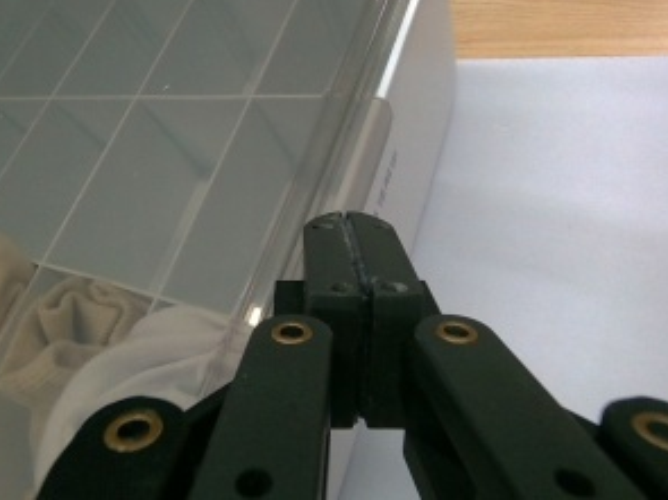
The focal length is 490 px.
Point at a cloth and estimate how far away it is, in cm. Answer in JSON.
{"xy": [84, 315], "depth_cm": 15.2}
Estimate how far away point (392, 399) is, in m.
0.079
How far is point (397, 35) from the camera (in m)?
0.135
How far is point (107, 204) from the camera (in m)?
0.188
